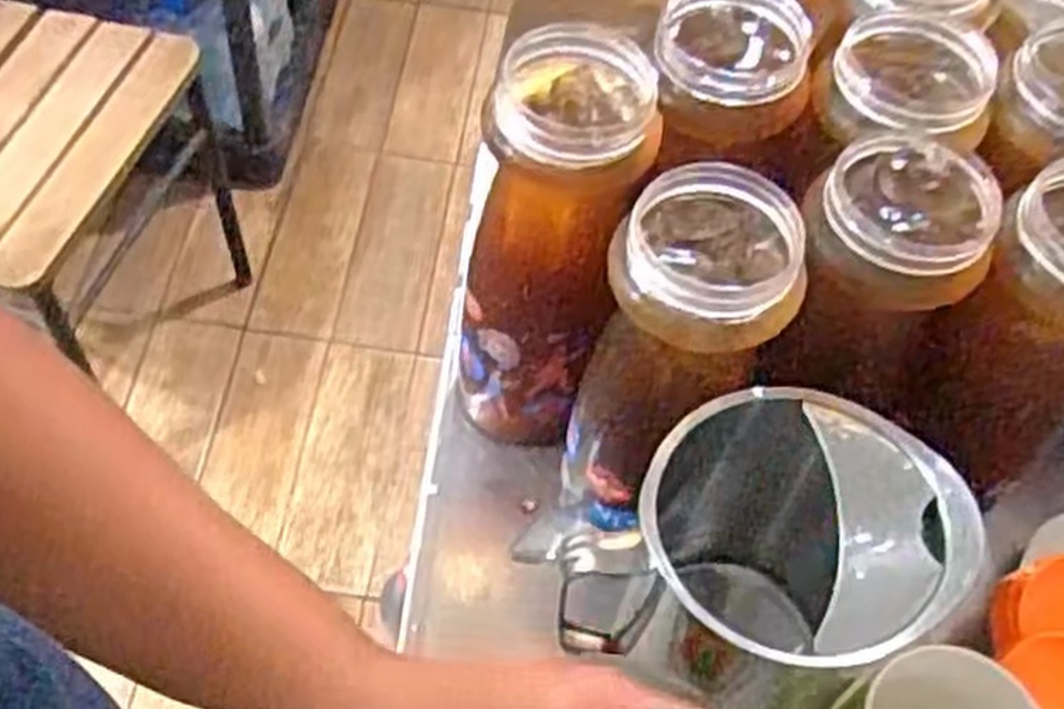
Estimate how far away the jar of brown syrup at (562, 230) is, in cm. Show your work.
Edges: (605, 28), (480, 431)
Real size ≈ 22.2 cm
Apparent size = √((605 − 480)² + (431 − 28)²) = 422 px
Focal length ≈ 1100 px
Distance = focal length × real size ÷ apparent size = 1100 × 22.2 ÷ 422 = 57.9 cm
